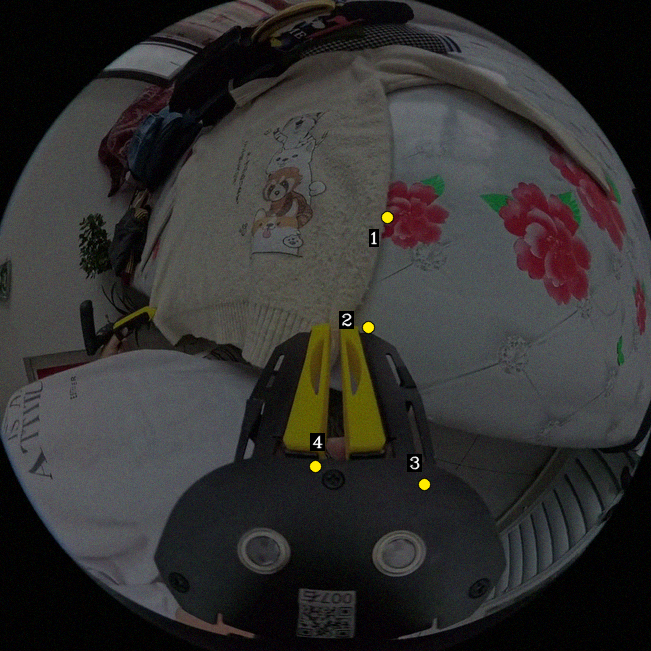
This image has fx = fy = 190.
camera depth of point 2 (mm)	160
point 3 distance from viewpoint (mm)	40
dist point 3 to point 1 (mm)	181
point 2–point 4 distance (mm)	127
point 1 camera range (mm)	145
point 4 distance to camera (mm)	47
